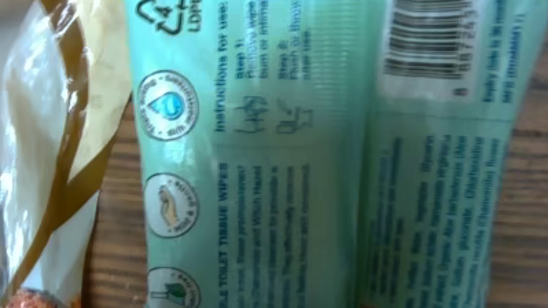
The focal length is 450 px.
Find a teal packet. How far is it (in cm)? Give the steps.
Location: (253, 47)
Edge pixels: (143, 183), (359, 183)
Size in the image = 359 - 143 = 216 px
Actual size: about 4.1 cm
Distance = focal length * actual size / size in the image = 450 * 4.1 / 216 = 8.5 cm
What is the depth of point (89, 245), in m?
0.123
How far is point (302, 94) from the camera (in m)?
0.079
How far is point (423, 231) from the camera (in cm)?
8.0
